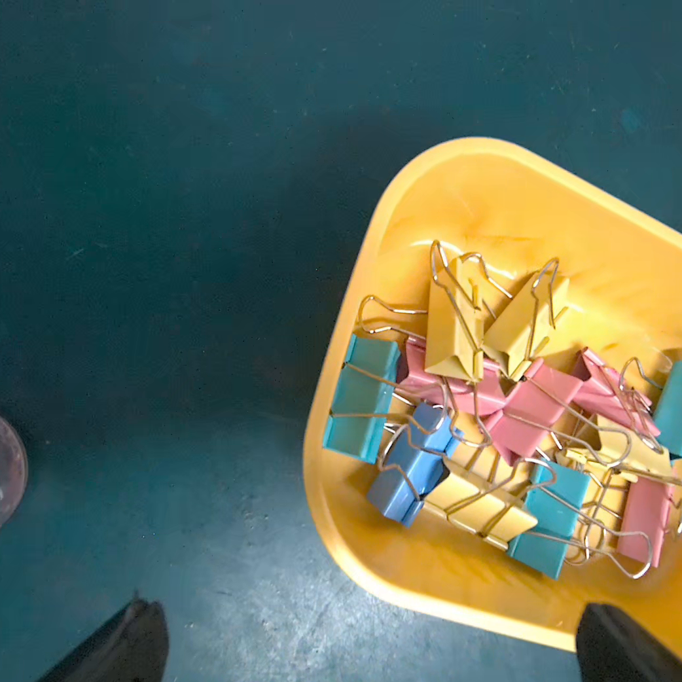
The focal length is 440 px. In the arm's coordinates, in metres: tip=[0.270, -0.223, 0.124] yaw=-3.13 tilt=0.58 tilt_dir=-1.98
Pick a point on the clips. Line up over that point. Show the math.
Clips: at (518, 421)
Where the gripper would land: (330, 551)
Error right in the image ≈ 0.101 m
Error up in the image ≈ 0.039 m
Image right, in the arm's axes = (cos(yaw), sin(yaw)) = (cos(-3.13), sin(-3.13)) = (-1.000, -0.012)
Image up, in the arm's axes = (-sin(yaw), cos(yaw)) = (0.012, -1.000)
Move = error right × image right + error up × image up = 0.101 × (-1.000, -0.012) + 0.039 × (0.012, -1.000) = (-0.101, -0.040) m
New position = tip + move = (0.270, -0.223) + (-0.101, -0.040) = (0.169, -0.263) m
Distance to move = √((-0.101)² + (-0.040)²) = 0.109 m
Lined up already (within 0.02 m)? 0.109 ≥ 0.02, so no
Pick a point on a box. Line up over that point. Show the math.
Box: at (499, 156)
Where the gripper would land: (330, 551)
Error right in the image ≈ 0.063 m
Error up in the image ≈ 0.132 m
Image right, in the arm's axes = (cos(yaw), sin(yaw)) = (cos(-3.13), sin(-3.13)) = (-1.000, -0.012)
Image up, in the arm's axes = (-sin(yaw), cos(yaw)) = (0.012, -1.000)
Move = error right × image right + error up × image up = 0.063 × (-1.000, -0.012) + 0.132 × (0.012, -1.000) = (-0.061, -0.133) m
New position = tip + move = (0.270, -0.223) + (-0.061, -0.133) = (0.209, -0.356) m
Distance to move = √((-0.061)² + (-0.133)²) = 0.146 m
Lined up already (within 0.02 m)? 0.146 ≥ 0.02, so no
